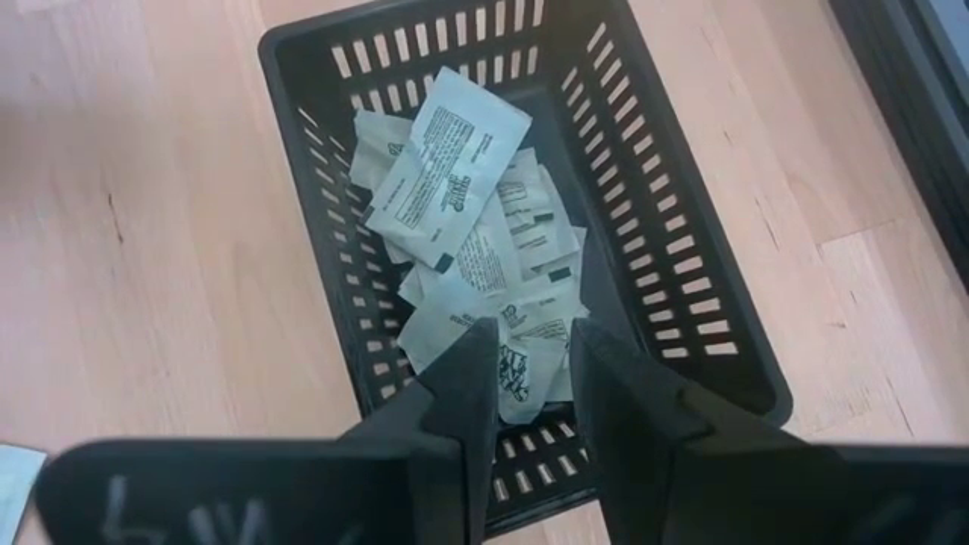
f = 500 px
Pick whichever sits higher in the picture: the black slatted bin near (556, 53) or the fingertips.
The black slatted bin near (556, 53).
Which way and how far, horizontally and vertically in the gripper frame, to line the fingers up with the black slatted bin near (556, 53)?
1.7cm to the right; 6.8cm up.
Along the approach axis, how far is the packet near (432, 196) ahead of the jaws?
7.6cm.
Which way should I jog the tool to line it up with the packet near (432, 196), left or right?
Left.
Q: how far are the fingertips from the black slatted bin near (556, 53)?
12.8cm.
